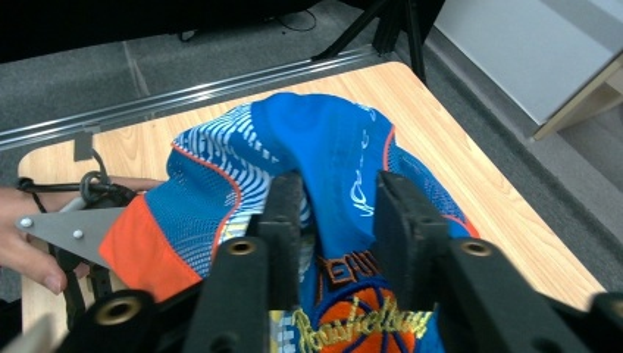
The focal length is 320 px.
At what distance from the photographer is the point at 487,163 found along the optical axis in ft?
1.559

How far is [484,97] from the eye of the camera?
1.477 metres

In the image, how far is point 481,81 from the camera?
1489 mm

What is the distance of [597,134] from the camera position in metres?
1.444

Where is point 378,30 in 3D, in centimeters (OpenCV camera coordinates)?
(32.2, -69.5, 149.9)

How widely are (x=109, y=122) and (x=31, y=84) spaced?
39.1 cm

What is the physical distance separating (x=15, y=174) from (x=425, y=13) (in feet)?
5.253

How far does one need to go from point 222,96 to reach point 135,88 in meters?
0.351

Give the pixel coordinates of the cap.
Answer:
(331, 131)

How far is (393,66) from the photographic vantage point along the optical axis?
22.59 inches

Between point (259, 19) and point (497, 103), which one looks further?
point (259, 19)

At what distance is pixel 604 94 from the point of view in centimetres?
126.0

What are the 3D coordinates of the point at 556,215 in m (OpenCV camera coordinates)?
(0.922, 0.143, 1.186)

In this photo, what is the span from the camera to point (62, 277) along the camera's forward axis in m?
0.250

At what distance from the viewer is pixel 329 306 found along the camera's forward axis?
0.091 m

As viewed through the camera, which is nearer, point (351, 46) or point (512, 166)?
point (512, 166)

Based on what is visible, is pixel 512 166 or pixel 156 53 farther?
pixel 156 53

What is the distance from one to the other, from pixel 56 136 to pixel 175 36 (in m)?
0.690
